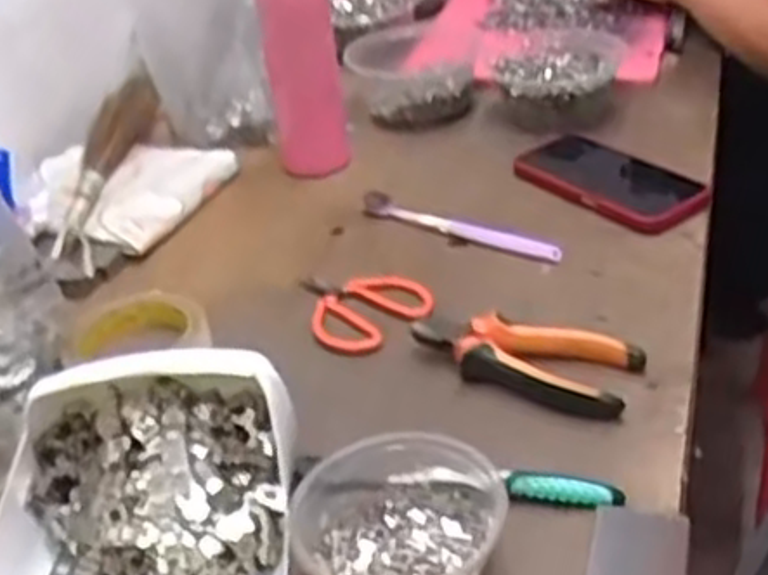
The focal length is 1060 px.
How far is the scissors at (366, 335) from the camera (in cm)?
76.2
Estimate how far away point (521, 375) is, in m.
0.676
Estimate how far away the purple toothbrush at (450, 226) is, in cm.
84.8
